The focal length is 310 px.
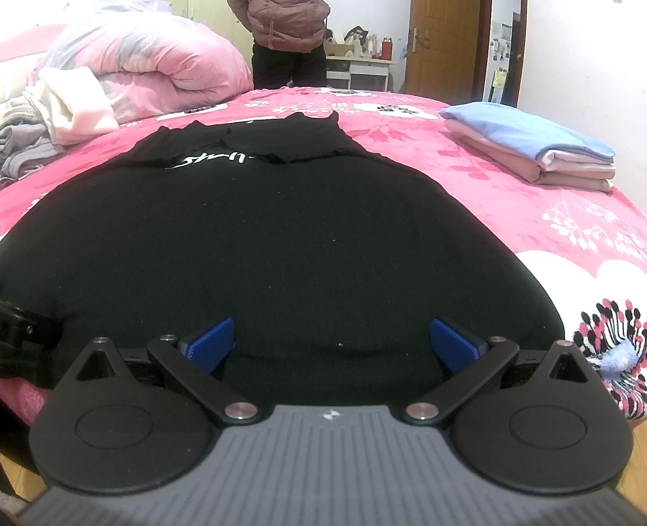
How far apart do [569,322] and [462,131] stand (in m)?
0.457

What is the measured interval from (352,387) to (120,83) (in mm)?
996

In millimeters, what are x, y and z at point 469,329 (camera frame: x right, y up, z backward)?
(73, -34, -140)

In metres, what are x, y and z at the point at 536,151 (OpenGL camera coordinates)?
(0.281, 0.146, -0.317)

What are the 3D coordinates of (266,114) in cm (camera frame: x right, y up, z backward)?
(-12.6, 32.2, -61.1)

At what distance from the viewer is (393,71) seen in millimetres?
1998

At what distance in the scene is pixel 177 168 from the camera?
338 mm

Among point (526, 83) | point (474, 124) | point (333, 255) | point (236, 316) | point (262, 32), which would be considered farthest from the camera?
point (526, 83)

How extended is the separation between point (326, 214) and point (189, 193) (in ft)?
0.450

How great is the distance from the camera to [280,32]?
1.084 metres

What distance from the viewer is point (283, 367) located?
0.422 ft

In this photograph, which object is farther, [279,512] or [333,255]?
[333,255]

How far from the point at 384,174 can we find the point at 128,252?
0.249 metres

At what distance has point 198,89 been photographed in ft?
2.420

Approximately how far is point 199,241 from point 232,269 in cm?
4.4

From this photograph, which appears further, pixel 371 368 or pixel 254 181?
pixel 254 181

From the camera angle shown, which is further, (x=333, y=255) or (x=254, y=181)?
(x=254, y=181)

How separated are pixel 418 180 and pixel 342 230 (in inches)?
4.82

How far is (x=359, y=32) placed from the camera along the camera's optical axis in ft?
6.448

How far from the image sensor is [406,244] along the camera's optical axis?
0.199 m

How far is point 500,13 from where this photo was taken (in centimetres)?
233.3

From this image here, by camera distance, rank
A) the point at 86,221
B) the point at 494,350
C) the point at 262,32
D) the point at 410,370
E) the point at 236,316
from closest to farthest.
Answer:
the point at 494,350
the point at 410,370
the point at 236,316
the point at 86,221
the point at 262,32

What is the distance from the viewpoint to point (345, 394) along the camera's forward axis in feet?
0.392
